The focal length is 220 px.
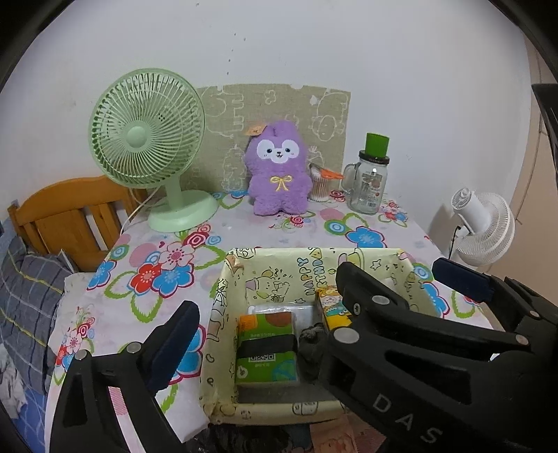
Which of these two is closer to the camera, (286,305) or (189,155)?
(286,305)

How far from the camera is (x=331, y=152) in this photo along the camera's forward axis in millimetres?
530

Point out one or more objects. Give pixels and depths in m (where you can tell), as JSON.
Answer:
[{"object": "green tissue pack", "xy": [267, 344], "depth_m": 0.177}, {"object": "patterned box", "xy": [362, 266]}, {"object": "glass jar", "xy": [367, 181]}]

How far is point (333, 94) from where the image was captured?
1.419 feet

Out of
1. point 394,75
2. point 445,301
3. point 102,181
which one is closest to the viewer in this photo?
point 445,301

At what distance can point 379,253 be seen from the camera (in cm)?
22.1

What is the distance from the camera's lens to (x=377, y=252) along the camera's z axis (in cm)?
22.1

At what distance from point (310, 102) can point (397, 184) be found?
1.237ft

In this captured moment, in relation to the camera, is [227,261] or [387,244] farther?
[387,244]

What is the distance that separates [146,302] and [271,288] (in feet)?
0.642

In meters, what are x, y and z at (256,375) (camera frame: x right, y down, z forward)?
(-0.021, 0.111, 0.155)

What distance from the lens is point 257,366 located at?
16.1cm

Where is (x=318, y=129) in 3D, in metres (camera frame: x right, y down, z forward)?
(0.097, -0.294, 0.490)

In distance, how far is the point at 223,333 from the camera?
155 millimetres

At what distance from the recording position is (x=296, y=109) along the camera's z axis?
0.454 m

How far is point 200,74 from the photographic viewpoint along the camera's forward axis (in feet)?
1.191

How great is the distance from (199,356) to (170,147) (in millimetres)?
304

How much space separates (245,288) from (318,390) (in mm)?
141
